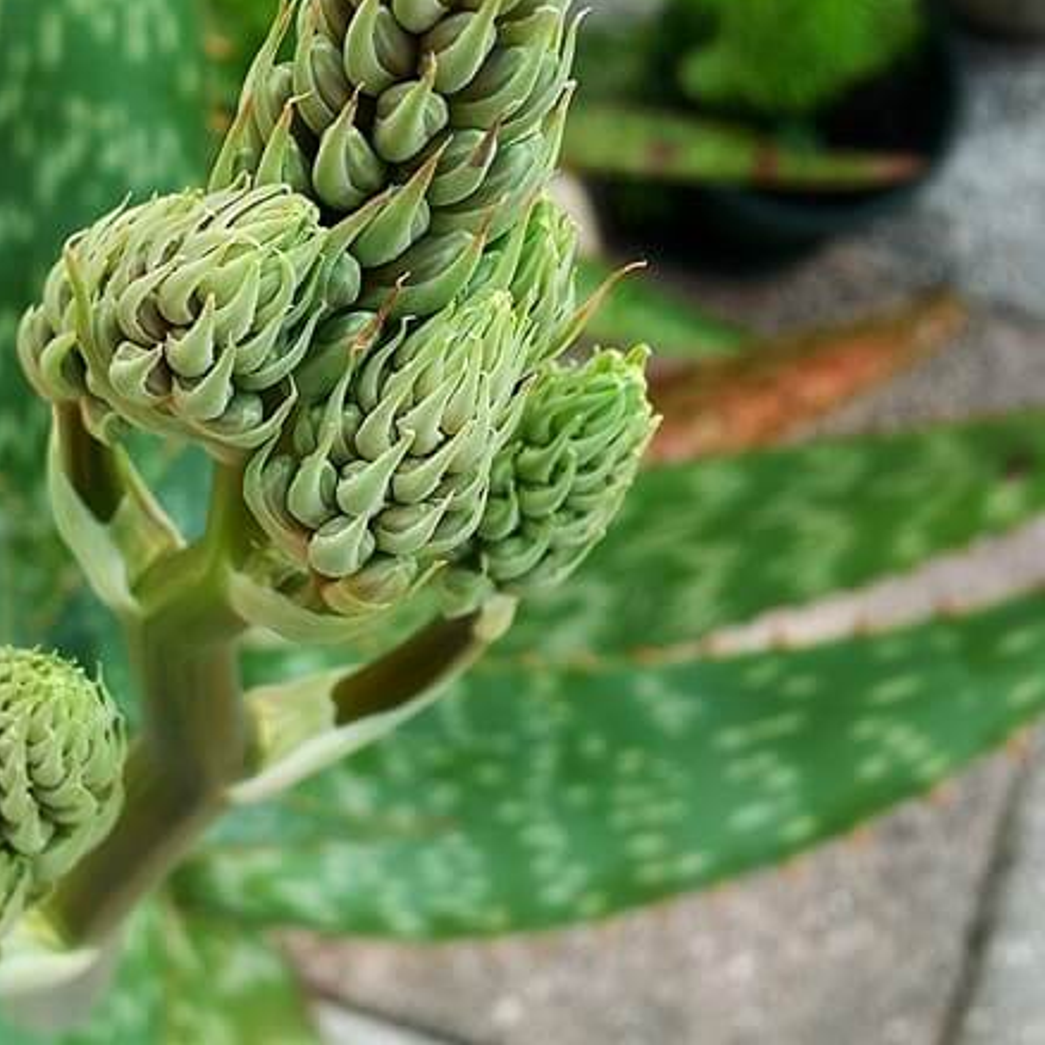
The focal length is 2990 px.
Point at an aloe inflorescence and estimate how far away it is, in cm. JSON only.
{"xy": [318, 349], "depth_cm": 36.8}
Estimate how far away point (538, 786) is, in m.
0.652
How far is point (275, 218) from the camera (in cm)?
35.0
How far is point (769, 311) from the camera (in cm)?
126.1
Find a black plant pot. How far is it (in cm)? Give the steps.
Position in the image: (800, 213)
Edges: (628, 251), (957, 94)
Apparent size = sqrt((957 - 628)^2 + (251 - 94)^2) = 365 px
Actual size: about 15.1 cm
Depth = focal length * actual size / apparent size = 2990 * 15.1 / 365 = 123.7 cm
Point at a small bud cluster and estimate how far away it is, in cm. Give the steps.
Position in the image: (189, 313)
Edges: (29, 375), (347, 254)
Apparent size = sqrt((347 - 29)^2 + (375 - 254)^2) = 340 px
Actual size: about 4.1 cm
Depth = focal length * actual size / apparent size = 2990 * 4.1 / 340 = 36.1 cm
